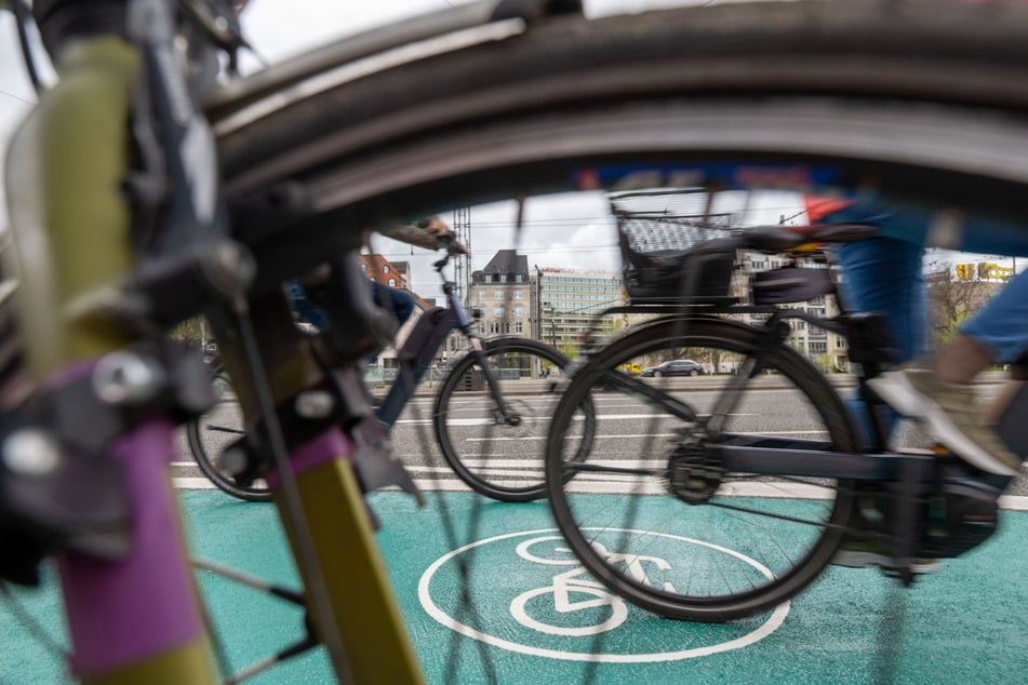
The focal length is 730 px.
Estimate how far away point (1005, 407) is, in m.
1.433
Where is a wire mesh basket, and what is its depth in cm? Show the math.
Position in the image: (675, 247)
Opposite edges: (610, 199), (731, 290)
Apparent size = √((731 - 610)² + (290 - 199)²) = 151 px
Physical size ≈ 33.4 cm
Distance from the camera = focal length · physical size / apparent size = 730 · 33.4 / 151 = 161.5 cm
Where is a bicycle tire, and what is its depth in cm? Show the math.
Position in the image: (676, 480)
Opposite edges: (552, 426), (840, 538)
Apparent size = √((840 - 552)² + (538 - 426)²) = 309 px
Physical size ≈ 73.7 cm
Distance from the camera = focal length · physical size / apparent size = 730 · 73.7 / 309 = 174.1 cm
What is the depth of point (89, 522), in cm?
62.3
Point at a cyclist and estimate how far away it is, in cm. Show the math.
Position in the image: (906, 318)
Opposite edges: (873, 185), (883, 564)
Apparent size = √((883 - 873)² + (564 - 185)²) = 379 px
Physical size ≈ 92.9 cm
Distance from the camera = focal length · physical size / apparent size = 730 · 92.9 / 379 = 178.9 cm
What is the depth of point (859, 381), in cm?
159.7
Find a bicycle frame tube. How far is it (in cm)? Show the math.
Position in the image: (417, 359)
Opposite edges: (382, 424), (452, 297)
Apparent size = √((452 - 382)² + (424 - 297)²) = 145 px
Physical size ≈ 53.0 cm
Distance from the camera = focal length · physical size / apparent size = 730 · 53.0 / 145 = 266.8 cm
